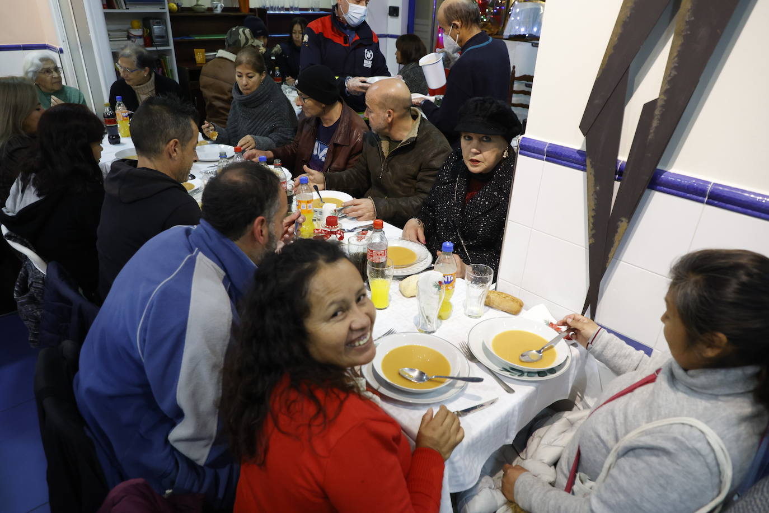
### which one is more distant the white ceramic bowl at (524,326) or the metal spoon at (425,377)
A: the metal spoon B: the white ceramic bowl
B

### For the white plate at (511,370) and the spot at (312,387), which is farther from the camera?
A: the white plate at (511,370) B: the spot at (312,387)
A

### The bowl of orange soup at (520,341) — depth?
A: 136 centimeters B: 83 centimeters C: 225 centimeters D: 372 centimeters
A

### What's the distance between the white ceramic bowl at (524,326) and the bowl of orange soup at (520,341)?
A: 7 centimeters B: 4 centimeters C: 2 centimeters
A

